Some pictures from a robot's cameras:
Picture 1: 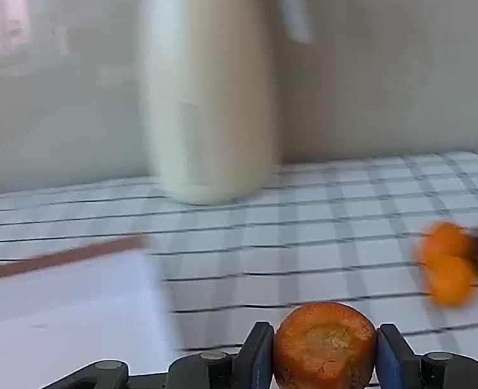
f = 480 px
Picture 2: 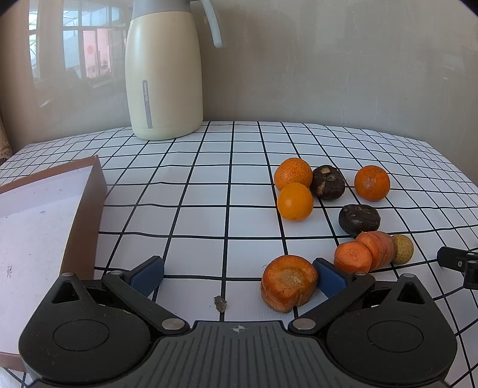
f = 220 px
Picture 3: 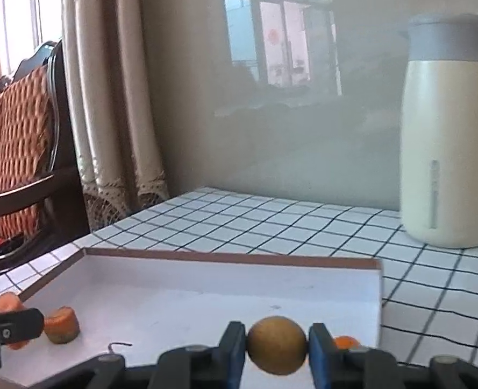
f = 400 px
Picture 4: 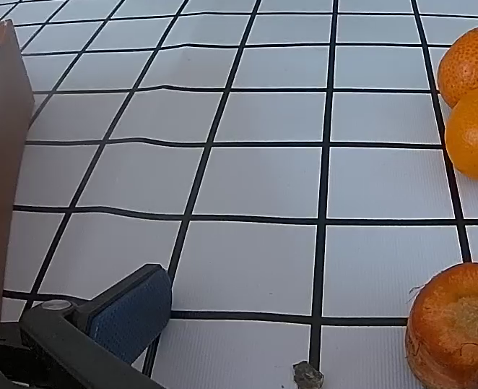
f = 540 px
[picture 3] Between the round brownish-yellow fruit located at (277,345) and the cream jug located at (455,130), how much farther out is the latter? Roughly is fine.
263 millimeters.
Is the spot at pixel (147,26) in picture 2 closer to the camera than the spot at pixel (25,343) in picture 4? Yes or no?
No.
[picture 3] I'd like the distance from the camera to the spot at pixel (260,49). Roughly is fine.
662 millimeters.
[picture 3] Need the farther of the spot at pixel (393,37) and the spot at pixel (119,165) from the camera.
The spot at pixel (119,165).
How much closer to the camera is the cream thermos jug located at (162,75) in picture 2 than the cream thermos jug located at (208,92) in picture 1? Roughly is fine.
159 millimeters.
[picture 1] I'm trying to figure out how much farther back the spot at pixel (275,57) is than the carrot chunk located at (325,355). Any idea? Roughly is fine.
403 millimeters.
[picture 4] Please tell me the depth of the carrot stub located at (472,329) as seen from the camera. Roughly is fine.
119 millimeters.
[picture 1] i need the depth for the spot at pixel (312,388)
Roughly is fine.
126 millimeters.
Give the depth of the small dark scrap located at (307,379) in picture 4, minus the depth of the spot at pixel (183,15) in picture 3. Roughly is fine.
-617 millimeters.
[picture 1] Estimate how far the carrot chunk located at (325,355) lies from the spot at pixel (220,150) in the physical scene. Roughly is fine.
343 millimeters.
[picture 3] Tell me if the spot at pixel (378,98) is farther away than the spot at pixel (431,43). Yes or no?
Yes.
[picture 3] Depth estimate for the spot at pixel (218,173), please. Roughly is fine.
800 millimeters.
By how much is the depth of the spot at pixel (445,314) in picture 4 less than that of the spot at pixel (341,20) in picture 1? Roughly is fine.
387 millimeters.
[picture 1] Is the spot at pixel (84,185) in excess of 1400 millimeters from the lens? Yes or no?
No.
